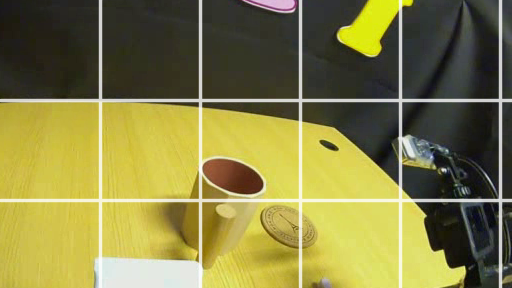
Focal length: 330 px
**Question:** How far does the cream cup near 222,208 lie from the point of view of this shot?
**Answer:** About 294mm.

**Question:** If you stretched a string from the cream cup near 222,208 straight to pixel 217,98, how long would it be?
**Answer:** About 503mm.

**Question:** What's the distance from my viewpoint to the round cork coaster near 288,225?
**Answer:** About 462mm.

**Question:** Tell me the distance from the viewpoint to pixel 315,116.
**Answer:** About 895mm.

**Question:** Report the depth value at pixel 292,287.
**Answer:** About 352mm.

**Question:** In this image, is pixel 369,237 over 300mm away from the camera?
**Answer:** Yes.

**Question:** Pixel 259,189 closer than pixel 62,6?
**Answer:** Yes.

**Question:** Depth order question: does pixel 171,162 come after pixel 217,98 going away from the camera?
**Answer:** No.

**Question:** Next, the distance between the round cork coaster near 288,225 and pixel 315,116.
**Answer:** About 502mm.

